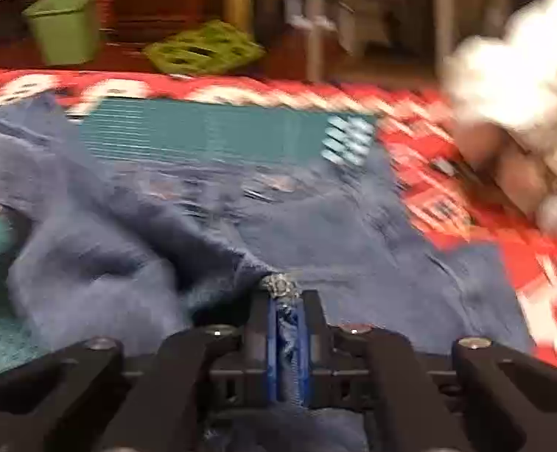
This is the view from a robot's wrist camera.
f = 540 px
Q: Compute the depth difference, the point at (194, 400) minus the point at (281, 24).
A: Roughly -183.1 cm.
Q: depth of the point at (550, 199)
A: Roughly 37.1 cm.
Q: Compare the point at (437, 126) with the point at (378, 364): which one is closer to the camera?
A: The point at (378, 364).
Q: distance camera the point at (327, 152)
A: Roughly 46.5 cm.
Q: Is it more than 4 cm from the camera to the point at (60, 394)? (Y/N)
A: Y.
